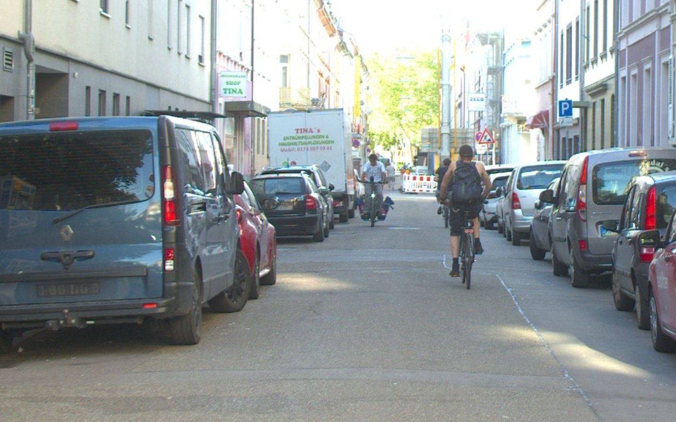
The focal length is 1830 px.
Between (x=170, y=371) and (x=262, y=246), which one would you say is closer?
(x=170, y=371)

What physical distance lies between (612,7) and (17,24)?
34.3m

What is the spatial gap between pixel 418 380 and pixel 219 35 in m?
42.1

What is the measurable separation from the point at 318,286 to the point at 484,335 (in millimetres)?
6652

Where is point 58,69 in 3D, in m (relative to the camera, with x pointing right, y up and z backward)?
(-4.65, 2.35, -30.55)

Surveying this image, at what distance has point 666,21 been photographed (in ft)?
143

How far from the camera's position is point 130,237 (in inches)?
580

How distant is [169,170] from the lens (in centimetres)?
1477

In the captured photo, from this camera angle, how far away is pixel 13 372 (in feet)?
45.4

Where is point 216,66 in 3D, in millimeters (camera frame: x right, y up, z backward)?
(-3526, 4174, -53181)

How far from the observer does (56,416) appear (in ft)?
35.9

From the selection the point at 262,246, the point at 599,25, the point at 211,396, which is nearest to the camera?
the point at 211,396

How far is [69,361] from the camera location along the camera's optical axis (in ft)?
48.0

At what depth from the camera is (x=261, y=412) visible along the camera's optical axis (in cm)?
1096

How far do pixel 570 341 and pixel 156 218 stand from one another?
398 centimetres

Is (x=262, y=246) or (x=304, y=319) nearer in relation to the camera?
(x=304, y=319)

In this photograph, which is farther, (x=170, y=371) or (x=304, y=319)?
(x=304, y=319)

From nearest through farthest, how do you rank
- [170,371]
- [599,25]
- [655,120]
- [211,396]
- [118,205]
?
[211,396]
[170,371]
[118,205]
[655,120]
[599,25]

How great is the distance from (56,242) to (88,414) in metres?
3.89

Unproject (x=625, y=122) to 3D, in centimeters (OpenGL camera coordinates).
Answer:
(831, 254, -5270)

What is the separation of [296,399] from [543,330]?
240 inches

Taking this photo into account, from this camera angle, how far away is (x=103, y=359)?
14.5m

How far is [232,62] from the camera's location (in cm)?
5744
